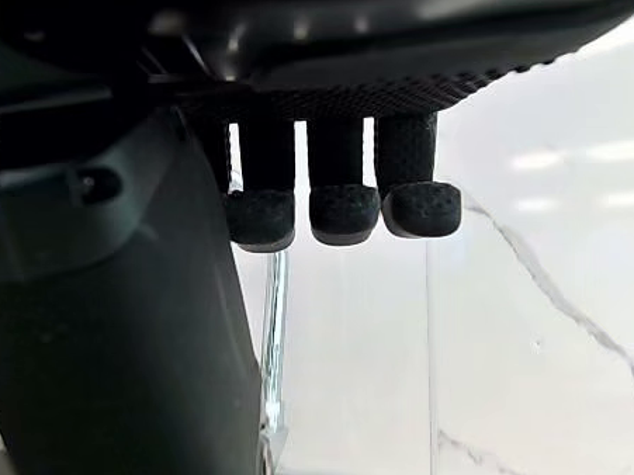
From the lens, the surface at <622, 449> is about 33.1 cm away.
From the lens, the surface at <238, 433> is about 6.4 cm away.
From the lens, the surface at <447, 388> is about 39.4 cm away.
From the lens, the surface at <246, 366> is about 6.9 cm away.
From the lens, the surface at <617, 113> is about 39.7 cm away.
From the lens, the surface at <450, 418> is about 38.6 cm away.
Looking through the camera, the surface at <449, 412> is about 38.8 cm away.
